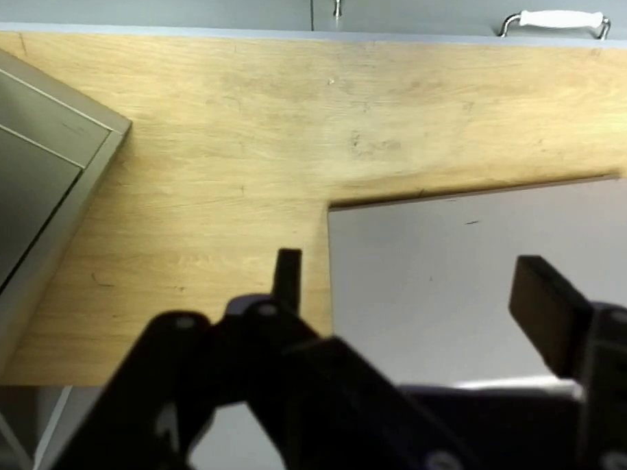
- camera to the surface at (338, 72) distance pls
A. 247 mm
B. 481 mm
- B.
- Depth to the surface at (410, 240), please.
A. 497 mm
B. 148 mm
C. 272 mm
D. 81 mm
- A.
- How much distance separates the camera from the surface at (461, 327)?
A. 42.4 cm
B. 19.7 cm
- A.
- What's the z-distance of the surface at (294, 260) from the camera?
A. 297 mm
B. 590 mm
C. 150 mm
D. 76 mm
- C.
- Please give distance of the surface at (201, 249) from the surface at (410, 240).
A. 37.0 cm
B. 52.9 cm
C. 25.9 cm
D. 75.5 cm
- C.
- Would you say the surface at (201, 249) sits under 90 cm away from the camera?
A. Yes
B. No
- A.
